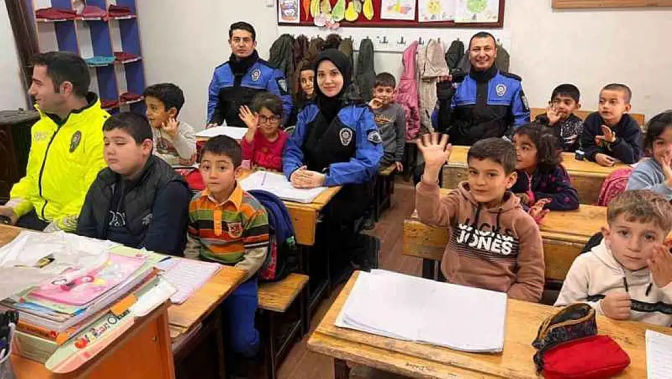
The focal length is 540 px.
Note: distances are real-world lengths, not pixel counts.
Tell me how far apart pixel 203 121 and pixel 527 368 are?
18.1ft

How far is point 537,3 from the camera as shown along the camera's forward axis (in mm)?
4590

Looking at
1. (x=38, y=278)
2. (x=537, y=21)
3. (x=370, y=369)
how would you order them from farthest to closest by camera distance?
(x=537, y=21)
(x=370, y=369)
(x=38, y=278)

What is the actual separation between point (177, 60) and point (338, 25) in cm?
203

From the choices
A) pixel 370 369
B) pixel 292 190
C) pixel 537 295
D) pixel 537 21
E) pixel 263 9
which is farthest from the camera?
pixel 263 9

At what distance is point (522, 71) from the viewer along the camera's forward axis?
478 centimetres

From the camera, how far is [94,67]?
555cm

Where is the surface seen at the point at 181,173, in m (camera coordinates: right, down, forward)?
(-0.83, -0.08, 2.90)

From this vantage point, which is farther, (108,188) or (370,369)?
(108,188)

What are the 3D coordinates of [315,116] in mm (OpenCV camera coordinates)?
(-120, -417, 3084)

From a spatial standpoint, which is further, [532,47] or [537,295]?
[532,47]

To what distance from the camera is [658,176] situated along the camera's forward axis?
2371 millimetres

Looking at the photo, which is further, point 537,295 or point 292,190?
point 292,190

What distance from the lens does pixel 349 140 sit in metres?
3.03

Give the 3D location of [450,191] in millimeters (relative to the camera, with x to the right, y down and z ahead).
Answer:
(535, 9, 2520)

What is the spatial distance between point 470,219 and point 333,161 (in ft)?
4.00

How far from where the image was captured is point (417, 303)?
4.83 feet

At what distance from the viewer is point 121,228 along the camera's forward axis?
2.05 meters

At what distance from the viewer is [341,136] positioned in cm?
302

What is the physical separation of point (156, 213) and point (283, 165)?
1.13 metres

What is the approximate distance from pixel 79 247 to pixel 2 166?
3.69 m

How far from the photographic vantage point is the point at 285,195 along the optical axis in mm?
2627

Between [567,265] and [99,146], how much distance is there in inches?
81.2
